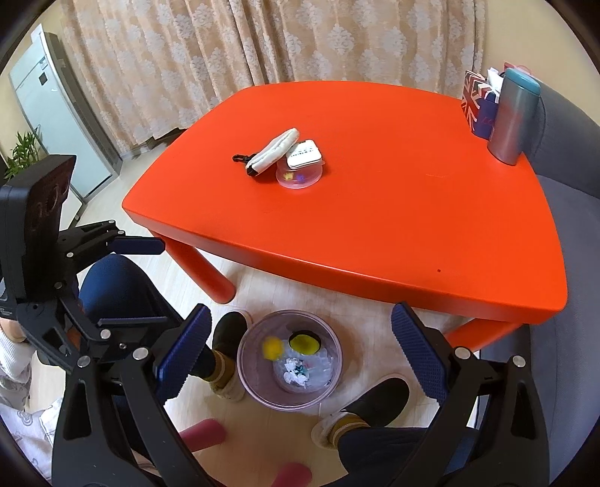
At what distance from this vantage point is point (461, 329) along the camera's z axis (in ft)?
1.171

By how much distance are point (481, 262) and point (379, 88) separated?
0.469 meters

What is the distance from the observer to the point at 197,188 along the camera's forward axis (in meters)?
0.316

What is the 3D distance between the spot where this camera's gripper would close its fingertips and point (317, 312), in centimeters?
56.2

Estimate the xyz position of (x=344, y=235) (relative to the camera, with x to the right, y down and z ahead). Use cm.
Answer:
(4.4, -0.7, 22.6)

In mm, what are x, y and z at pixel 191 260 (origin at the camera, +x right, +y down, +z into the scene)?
(-273, 44, 537)

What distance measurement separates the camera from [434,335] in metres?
0.079

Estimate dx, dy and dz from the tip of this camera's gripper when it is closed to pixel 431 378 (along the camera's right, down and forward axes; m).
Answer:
(0.049, 0.015, -0.063)

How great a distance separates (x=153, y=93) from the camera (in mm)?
1099

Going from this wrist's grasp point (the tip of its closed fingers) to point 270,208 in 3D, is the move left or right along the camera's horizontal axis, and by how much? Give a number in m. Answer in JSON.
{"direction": "left", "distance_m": 0.035}

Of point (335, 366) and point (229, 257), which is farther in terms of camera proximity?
point (335, 366)

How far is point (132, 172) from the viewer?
1.526 meters

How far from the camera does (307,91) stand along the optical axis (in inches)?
18.71

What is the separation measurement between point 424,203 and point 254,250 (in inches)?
7.69

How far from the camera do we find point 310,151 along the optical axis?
26.3 cm

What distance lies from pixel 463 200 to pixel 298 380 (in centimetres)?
53.4

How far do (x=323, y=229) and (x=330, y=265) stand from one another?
0.042 metres

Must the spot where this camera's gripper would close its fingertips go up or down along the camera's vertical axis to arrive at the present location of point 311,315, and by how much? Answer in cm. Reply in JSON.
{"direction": "down", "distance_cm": 11.0}

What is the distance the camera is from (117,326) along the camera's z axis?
4.03 inches

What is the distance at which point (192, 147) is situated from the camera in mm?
405

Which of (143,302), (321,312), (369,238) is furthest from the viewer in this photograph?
(321,312)

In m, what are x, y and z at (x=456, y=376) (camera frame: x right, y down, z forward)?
(0.055, 0.048, 0.057)

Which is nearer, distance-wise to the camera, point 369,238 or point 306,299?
point 369,238

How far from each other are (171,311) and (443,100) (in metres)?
0.723

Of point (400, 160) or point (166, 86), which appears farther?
point (166, 86)

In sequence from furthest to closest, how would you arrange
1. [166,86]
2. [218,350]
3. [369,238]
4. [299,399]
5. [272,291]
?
[166,86] → [272,291] → [218,350] → [299,399] → [369,238]

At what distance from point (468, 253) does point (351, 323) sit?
1.610 ft
